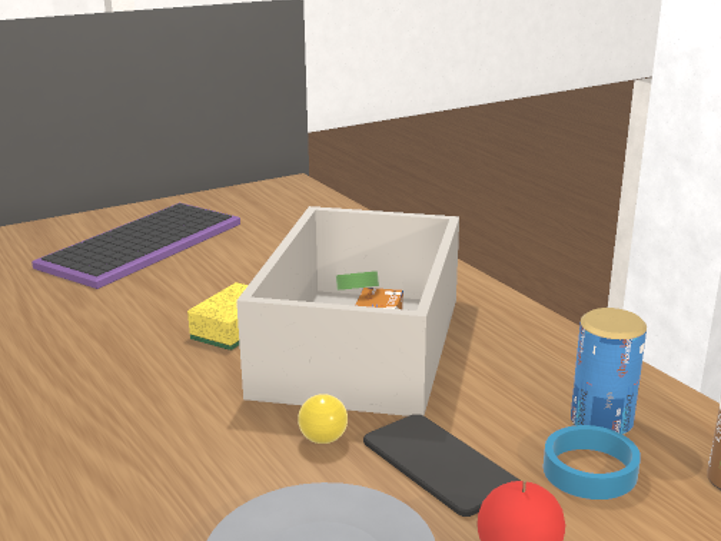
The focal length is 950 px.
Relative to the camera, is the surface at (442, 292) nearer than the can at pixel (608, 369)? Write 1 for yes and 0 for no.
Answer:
0
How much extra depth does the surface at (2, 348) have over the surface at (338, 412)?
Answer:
218 mm.
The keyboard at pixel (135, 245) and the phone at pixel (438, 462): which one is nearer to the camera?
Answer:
Looks like the phone.
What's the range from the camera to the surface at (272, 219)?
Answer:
I'd say 1572 mm.
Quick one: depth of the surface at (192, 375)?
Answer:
Maybe 1099 mm.
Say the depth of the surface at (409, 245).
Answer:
The camera is 1251 mm from the surface at (409, 245).
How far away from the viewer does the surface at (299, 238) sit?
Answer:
Its depth is about 1190 mm.
